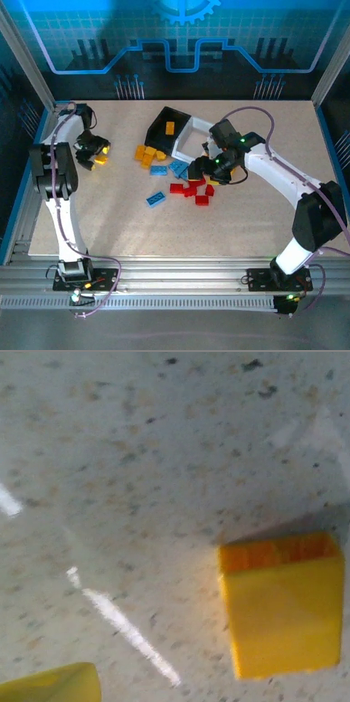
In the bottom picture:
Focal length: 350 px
Q1. Does the lone yellow brick located at (285, 605) appear on the left or right relative to the tool tip?
A1. right

Q2. Along the tool's pointing axis, how far past the tip is the lone yellow brick located at (285, 605)? I need it in centimetres. Digits only.
A2. 0.9

